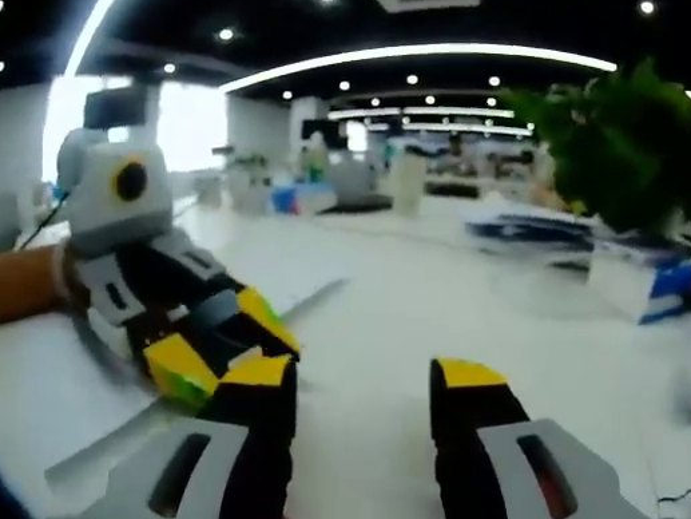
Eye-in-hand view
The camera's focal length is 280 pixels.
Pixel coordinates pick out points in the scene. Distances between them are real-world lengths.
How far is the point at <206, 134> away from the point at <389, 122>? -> 3.36 meters
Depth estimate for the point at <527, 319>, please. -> 0.19 meters
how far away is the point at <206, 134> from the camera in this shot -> 4.33 meters
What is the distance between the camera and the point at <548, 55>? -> 2.26 meters
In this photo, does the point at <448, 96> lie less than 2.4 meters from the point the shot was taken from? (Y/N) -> N
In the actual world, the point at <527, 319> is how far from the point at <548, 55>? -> 4.21 meters
